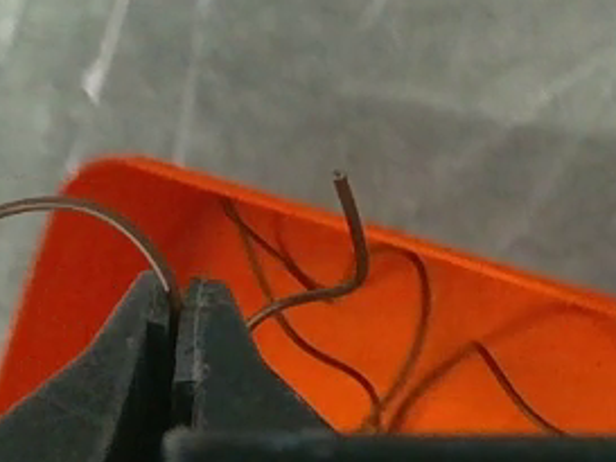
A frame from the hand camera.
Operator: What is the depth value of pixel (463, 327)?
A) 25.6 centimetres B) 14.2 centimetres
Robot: A
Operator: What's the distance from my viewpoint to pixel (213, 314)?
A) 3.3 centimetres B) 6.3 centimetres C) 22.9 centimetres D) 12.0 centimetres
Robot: D
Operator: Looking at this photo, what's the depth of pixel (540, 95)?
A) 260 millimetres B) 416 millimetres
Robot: A
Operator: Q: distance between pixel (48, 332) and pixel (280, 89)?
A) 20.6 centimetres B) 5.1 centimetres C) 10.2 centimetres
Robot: C
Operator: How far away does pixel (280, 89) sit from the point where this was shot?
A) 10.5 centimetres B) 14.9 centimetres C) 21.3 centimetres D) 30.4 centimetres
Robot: D
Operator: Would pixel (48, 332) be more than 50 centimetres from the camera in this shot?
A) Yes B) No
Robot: B
